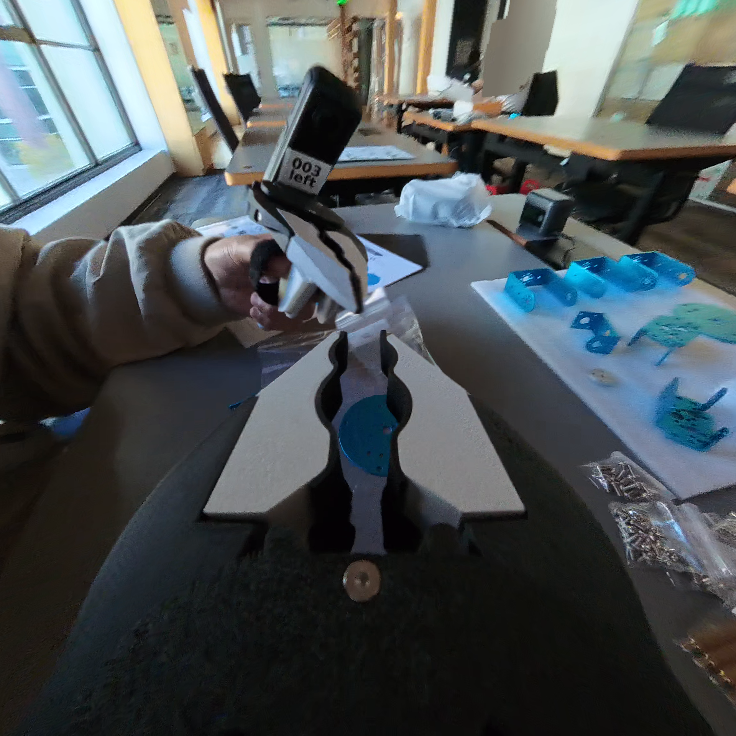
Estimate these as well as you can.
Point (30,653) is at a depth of 161 mm.
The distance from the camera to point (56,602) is 176 mm.
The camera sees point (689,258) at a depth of 2233 mm.
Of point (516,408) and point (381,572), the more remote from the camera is point (516,408).
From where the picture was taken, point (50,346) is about 281 mm away.
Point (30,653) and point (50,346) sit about 235 mm from each other.
